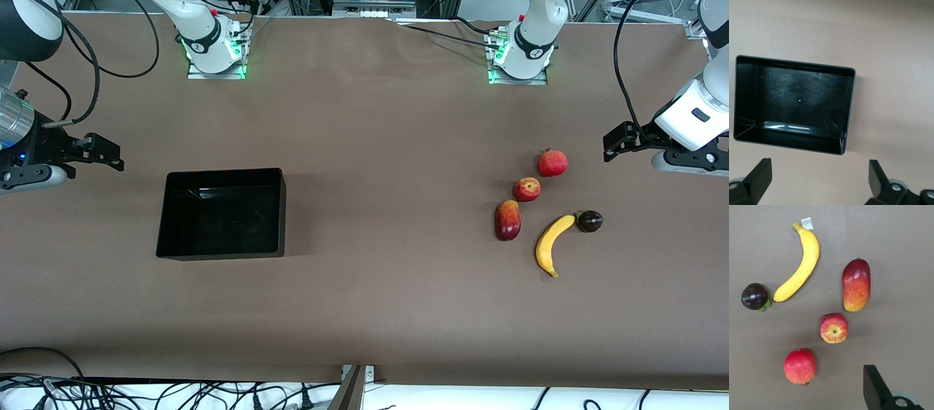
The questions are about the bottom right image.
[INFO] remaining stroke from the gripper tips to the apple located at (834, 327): 34.3 cm
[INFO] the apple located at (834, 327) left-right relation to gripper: right
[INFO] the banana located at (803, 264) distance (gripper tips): 37.3 cm
